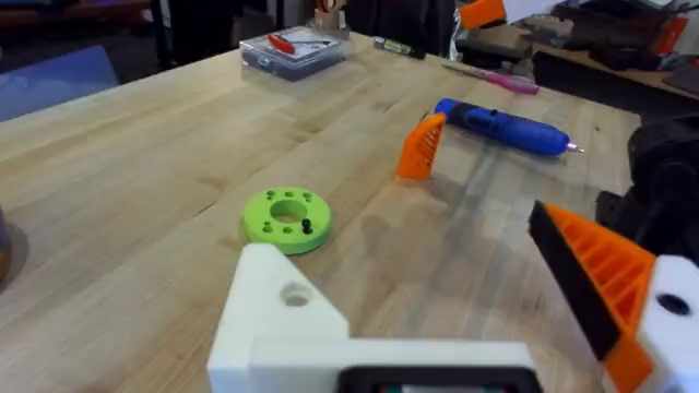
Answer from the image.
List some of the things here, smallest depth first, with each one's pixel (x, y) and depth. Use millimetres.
green plastic disc: [297, 221], 422 mm
orange plastic part: [419, 149], 497 mm
blue electric screwdriver: [529, 135], 592 mm
clear plastic box: [308, 59], 736 mm
red pliers: [280, 43], 737 mm
green marker: [380, 43], 942 mm

